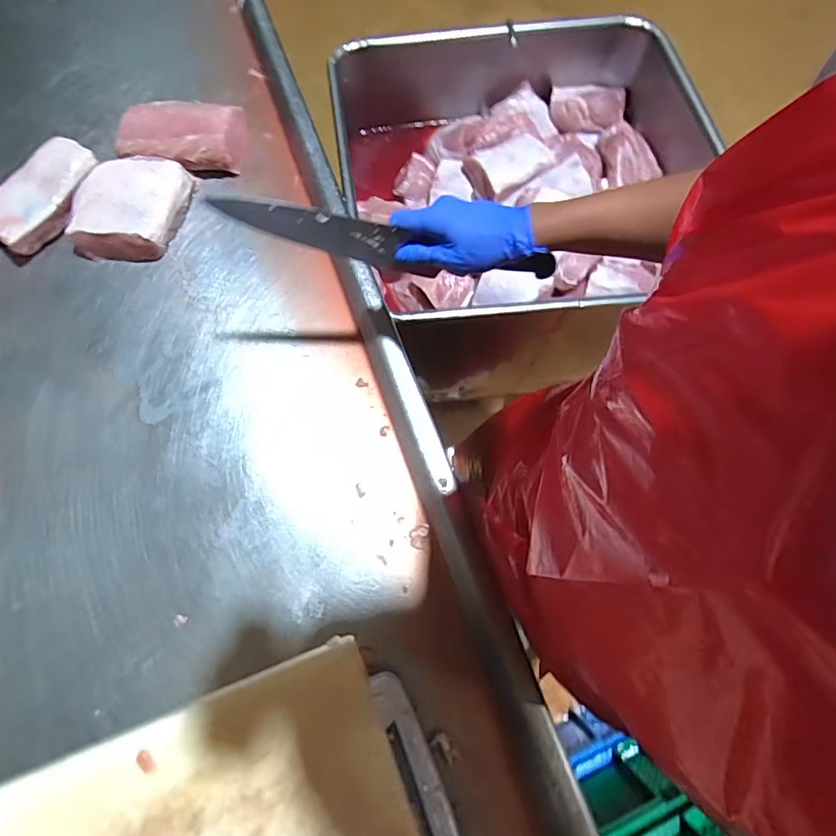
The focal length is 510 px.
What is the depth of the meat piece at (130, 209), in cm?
72.4
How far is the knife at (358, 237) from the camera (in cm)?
52.6
